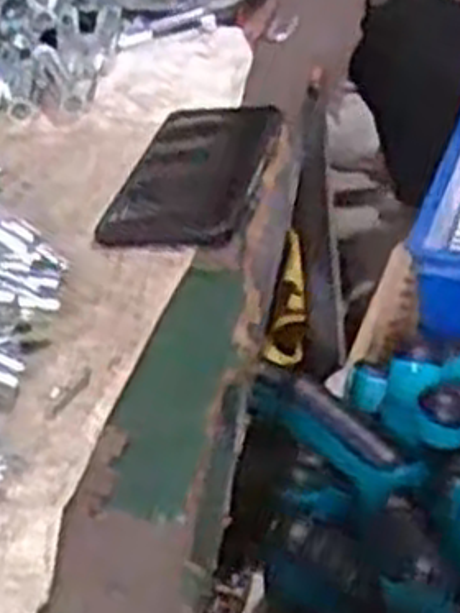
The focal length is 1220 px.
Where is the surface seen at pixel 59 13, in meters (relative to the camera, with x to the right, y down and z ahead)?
(-0.133, -0.229, 0.934)

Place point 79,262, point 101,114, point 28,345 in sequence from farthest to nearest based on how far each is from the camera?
1. point 101,114
2. point 79,262
3. point 28,345

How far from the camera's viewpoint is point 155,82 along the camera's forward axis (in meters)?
0.860

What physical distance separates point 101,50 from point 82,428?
46.4cm

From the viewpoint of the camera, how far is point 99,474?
1.596ft

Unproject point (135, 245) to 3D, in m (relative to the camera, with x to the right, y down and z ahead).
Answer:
(-0.051, -0.033, 0.661)

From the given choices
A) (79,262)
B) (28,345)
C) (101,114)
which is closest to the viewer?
(28,345)

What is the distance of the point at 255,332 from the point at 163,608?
0.174 meters

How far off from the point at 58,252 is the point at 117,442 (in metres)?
0.167

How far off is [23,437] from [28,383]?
3.6 cm

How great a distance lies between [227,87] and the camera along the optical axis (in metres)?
0.844

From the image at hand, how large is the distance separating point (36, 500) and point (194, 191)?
276mm

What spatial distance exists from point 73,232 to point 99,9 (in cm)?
33.6

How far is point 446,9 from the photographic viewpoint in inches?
49.80

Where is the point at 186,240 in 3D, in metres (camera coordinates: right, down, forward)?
(-0.023, -0.035, 0.651)

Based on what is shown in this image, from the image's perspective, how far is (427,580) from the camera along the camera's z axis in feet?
2.191

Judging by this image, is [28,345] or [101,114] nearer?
[28,345]

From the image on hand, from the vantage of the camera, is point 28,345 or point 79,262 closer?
point 28,345

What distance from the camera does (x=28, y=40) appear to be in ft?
3.034

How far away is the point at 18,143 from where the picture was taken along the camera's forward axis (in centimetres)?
78.6

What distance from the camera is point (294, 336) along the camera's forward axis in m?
1.149

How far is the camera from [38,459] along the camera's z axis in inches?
19.88
